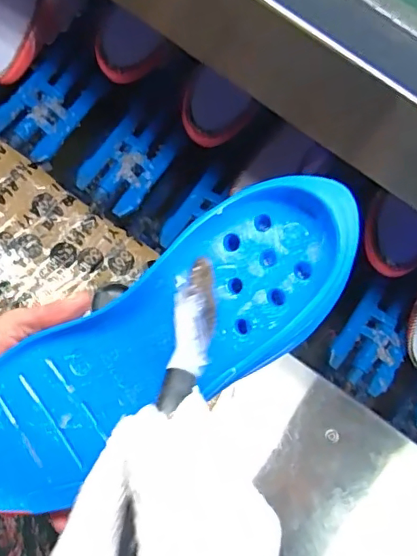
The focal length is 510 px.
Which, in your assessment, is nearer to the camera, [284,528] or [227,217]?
[227,217]

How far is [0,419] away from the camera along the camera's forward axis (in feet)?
0.936

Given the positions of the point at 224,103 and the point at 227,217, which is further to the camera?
the point at 224,103

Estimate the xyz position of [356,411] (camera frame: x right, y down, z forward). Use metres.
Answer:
(0.181, 0.169, 0.638)

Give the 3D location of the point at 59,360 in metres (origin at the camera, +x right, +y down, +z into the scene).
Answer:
(-0.086, 0.048, 0.283)

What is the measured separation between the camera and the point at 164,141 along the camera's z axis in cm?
74.3

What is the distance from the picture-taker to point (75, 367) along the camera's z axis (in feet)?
0.925

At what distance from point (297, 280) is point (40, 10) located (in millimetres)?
631

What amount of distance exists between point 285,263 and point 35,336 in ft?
0.470

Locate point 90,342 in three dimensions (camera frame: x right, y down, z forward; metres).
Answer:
(-0.067, 0.038, 0.280)

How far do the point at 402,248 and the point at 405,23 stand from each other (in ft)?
1.094

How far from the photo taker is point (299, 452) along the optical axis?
2.070 ft

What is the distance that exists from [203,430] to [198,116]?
49.4 centimetres

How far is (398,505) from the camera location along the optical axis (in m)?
1.471

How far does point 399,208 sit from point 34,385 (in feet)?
1.659

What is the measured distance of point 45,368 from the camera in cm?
28.3

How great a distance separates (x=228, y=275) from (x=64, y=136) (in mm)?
542

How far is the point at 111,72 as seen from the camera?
64.3 cm

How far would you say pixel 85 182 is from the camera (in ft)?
2.322

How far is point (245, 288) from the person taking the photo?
0.267 m
